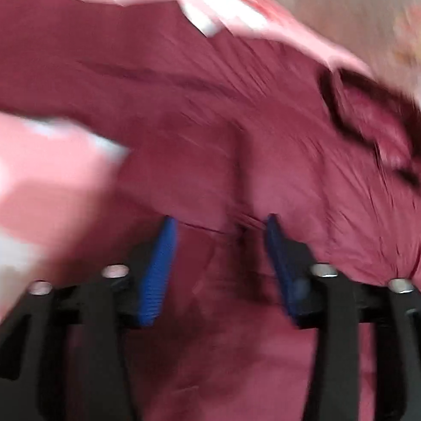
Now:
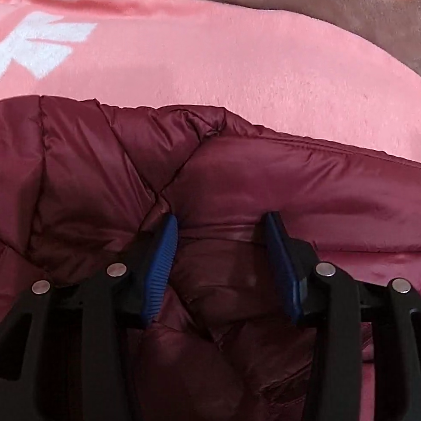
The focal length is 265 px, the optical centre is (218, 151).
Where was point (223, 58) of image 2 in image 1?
[324, 57]
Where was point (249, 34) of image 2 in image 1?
[332, 54]
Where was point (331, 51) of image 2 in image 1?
hidden
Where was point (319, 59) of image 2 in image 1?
hidden
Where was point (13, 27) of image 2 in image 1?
out of view
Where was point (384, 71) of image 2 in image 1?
hidden
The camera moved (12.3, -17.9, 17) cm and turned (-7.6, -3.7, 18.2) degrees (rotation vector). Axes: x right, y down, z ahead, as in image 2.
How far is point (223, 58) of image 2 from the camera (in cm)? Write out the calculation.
In image 1: (324, 57)
Lens distortion: too large to triangulate
Estimated depth ≈ 16.7 cm
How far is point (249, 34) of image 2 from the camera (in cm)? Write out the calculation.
In image 1: (332, 54)
Lens distortion: too large to triangulate
Estimated depth ≈ 18.6 cm
